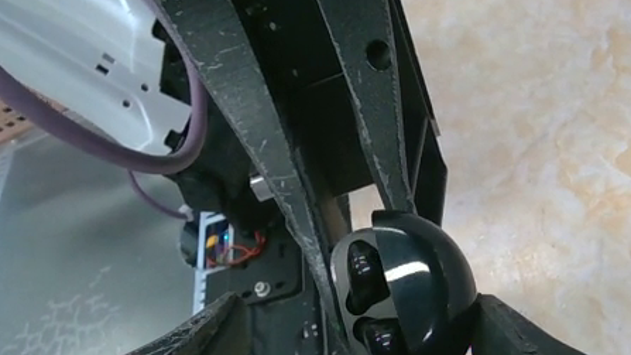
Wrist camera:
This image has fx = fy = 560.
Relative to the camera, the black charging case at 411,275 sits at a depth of 13.7 centimeters.
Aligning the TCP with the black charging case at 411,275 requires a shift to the right.
